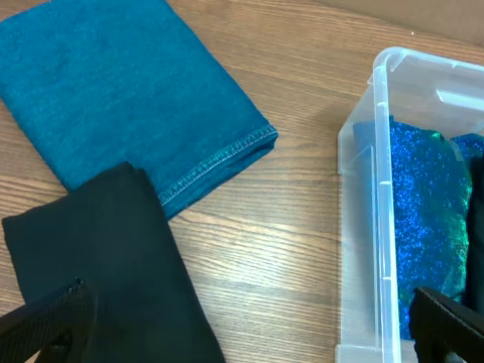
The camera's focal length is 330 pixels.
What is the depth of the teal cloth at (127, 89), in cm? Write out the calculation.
Actual span ≈ 22.2 cm
Endpoints: (40, 152), (198, 39)
Span in the image = sqrt((198 - 40)^2 + (152 - 39)^2) = 194 px
Distance = focal length * actual span / span in the image = 330 * 22.2 / 194 = 37.8 cm
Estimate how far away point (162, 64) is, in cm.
37.8
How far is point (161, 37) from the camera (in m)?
0.392
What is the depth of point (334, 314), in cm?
37.1
